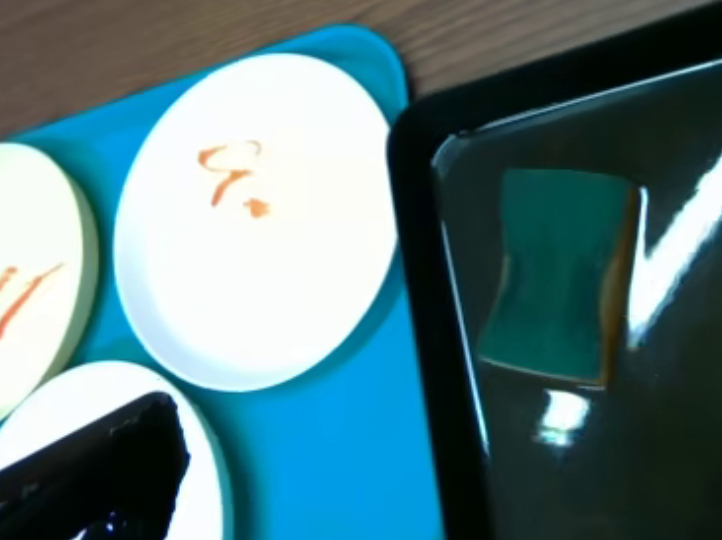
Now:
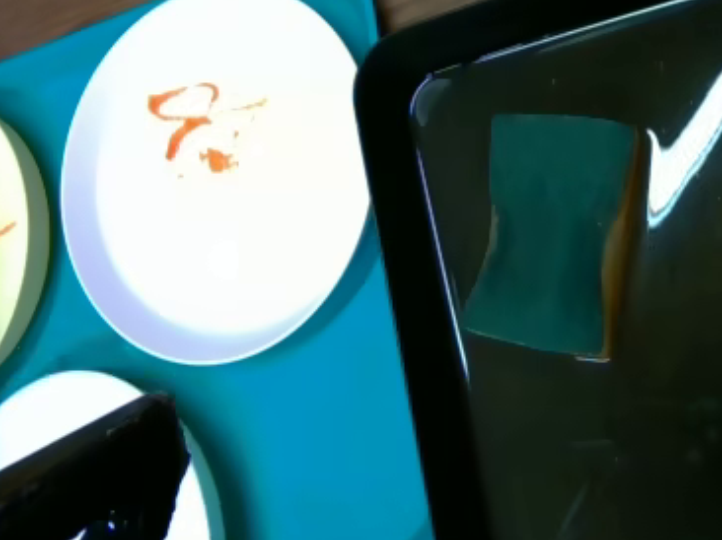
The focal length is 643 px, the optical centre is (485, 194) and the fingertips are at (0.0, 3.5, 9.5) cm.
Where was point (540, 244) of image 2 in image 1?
[545, 281]
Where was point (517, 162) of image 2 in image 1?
[526, 210]
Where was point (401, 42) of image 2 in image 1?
[427, 106]
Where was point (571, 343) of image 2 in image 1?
[572, 371]
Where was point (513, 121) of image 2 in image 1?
[523, 175]
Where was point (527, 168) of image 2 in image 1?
[535, 215]
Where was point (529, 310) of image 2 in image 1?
[535, 341]
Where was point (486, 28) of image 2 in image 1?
[501, 96]
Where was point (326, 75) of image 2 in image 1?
[358, 135]
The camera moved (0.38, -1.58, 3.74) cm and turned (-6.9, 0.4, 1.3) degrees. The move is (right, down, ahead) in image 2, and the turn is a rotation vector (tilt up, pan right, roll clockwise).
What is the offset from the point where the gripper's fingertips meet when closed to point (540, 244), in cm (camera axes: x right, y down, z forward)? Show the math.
Same point in image 1: (545, 281)
Lens distortion: small
Corrected for the turn = (545, 281) rotated by (6.9, -0.4, -1.3) degrees = (541, 202)
Disparity in y = 202 − 244 = -42 px
Pixels from centre = 202 − 194 = 8 px
Depth = (focal length × move down − pixels from centre × move ahead) / disparity = (643 × (-1.58) − 8 × 3.74) / (-42) = (-1015.94 − 29.92) / (-42) = -1045.86 / (-42) = 24.9 cm
Right of the camera = (x − centre x) × depth / focal length = (540 − 485) × 24.9 / 643 = 2.1 cm
Down from the camera = (y − centre y) × depth / focal length = (244 − 194) × 24.9 / 643 = 1.9 cm
From the fingertips = (right, down, depth) − fingertips = (2.1, 1.9, 24.9) − (0.0, 3.5, 9.5) = (2.1, -1.6, 15.4) cm
Between the fingers? no
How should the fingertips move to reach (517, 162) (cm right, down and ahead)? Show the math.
Same point in image 1: (526, 210)
Lens distortion: small
Corrected for the turn = (526, 210) rotated by (6.9, -0.4, -1.3) degrees = (521, 132)
Disparity in y = 132 − 162 = -30 px
Pixels from centre = 132 − 194 = -62 px
Depth = (focal length × move down − pixels from centre × move ahead) / disparity = (643 × (-1.58) − (-62) × 3.74) / (-30) = (-1015.94 − (-231.88)) / (-30) = -784.06 / (-30) = 26.1 cm
Right of the camera = (x − centre x) × depth / focal length = (517 − 485) × 26.1 / 643 = 1.3 cm
Down from the camera = (y − centre y) × depth / focal length = (162 − 194) × 26.1 / 643 = -1.3 cm
From the fingertips = (right, down, depth) − fingertips = (1.3, -1.3, 26.1) − (0.0, 3.5, 9.5) = (1.3, -4.8, 16.6) cm
Between the fingers? no
